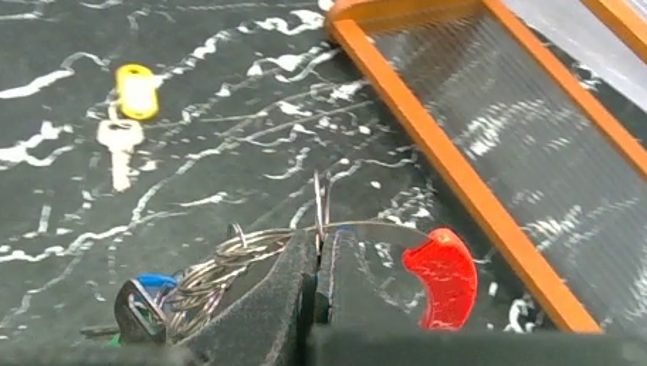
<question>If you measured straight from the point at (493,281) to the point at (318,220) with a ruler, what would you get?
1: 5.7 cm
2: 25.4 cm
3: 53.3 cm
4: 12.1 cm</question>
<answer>4</answer>
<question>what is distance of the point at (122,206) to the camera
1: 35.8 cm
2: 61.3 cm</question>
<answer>1</answer>
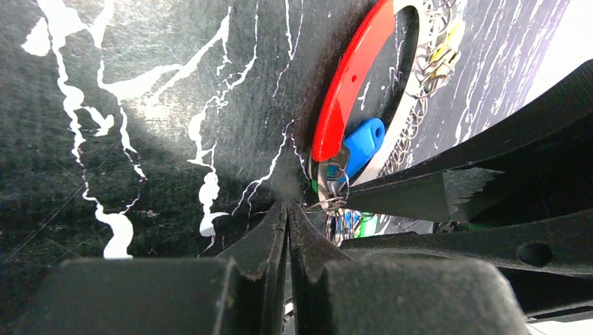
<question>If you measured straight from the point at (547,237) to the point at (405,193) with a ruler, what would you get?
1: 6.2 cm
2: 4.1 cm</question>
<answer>1</answer>
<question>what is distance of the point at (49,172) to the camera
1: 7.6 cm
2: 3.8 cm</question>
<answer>1</answer>
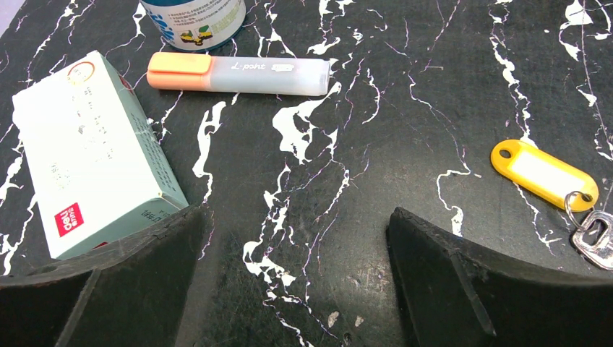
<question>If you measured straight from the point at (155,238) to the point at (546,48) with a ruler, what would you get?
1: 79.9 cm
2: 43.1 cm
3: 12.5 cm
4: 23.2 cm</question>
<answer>4</answer>
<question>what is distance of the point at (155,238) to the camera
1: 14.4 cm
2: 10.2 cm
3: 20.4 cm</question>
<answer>2</answer>
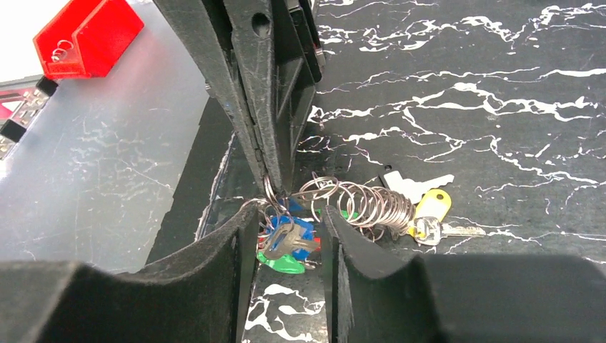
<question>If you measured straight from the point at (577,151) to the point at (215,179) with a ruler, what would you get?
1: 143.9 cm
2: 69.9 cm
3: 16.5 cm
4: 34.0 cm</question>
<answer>4</answer>
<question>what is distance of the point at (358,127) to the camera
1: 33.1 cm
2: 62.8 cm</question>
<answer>1</answer>
